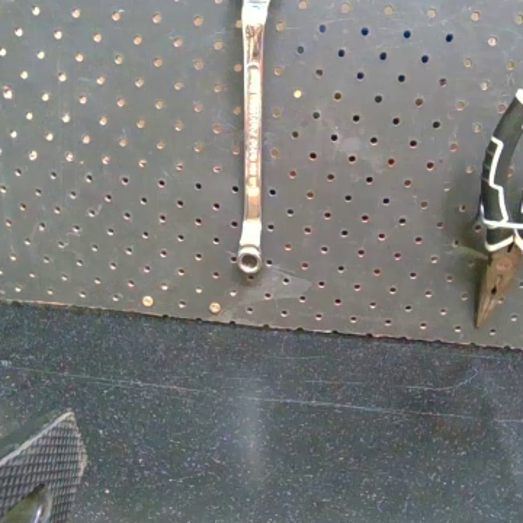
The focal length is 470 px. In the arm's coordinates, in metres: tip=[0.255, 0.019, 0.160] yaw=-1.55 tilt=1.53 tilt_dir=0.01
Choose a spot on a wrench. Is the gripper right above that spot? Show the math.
Wrench: at (253, 138)
Where the gripper would land: below the image
Error right in the image ≈ -0.043 m
Error up in the image ≈ 0.238 m
Image right, in the arm's axes = (cos(yaw), sin(yaw)) = (cos(-1.55), sin(-1.55)) = (0.021, -1.000)
Image up, in the arm's axes = (-sin(yaw), cos(yaw)) = (1.000, 0.021)
Move = error right × image right + error up × image up = -0.043 × (0.021, -1.000) + 0.238 × (1.000, 0.021) = (0.237, 0.048) m
New position = tip + move = (0.255, 0.019) + (0.237, 0.048) = (0.492, 0.067) m
Length of the move = √(0.237² + 0.048²) = 0.242 m
Lined up (within 0.02 m)? 0.242 ≥ 0.02, so no
